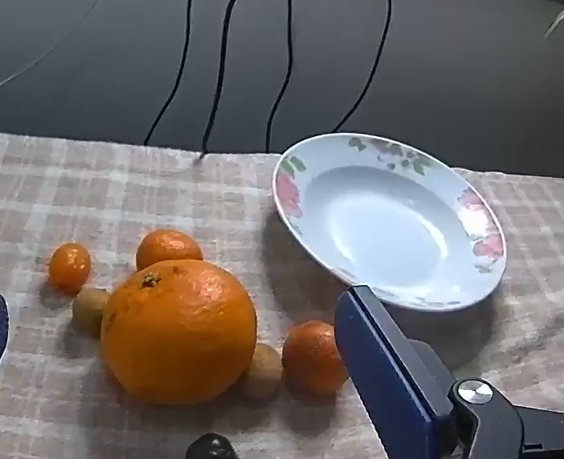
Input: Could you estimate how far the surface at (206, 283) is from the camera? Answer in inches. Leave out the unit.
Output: 8.5
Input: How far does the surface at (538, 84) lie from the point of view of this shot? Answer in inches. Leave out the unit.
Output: 22.7
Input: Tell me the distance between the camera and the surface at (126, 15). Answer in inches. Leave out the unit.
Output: 17.0
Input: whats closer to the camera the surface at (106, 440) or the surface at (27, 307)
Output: surface at (106, 440)
